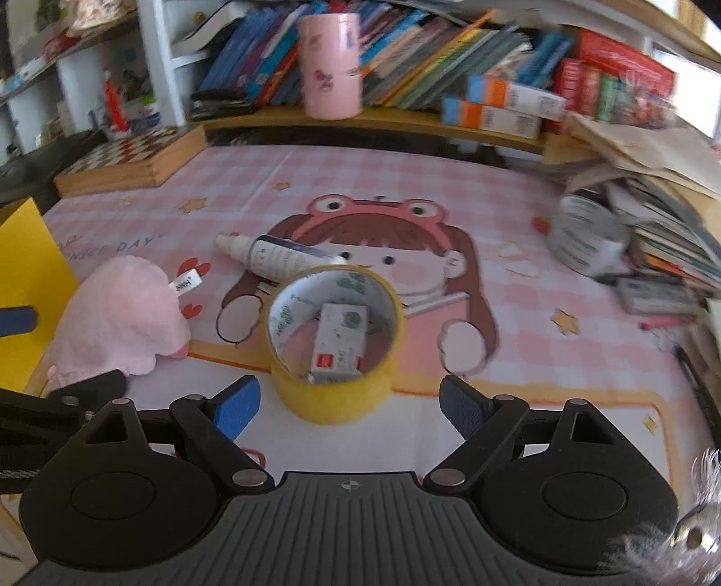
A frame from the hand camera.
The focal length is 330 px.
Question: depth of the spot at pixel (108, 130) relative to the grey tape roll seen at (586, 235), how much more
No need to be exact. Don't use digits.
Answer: thirty-three centimetres

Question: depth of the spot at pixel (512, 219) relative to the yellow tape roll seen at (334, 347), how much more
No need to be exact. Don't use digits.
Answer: twelve centimetres

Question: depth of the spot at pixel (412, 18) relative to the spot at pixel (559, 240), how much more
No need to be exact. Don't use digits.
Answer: eight centimetres

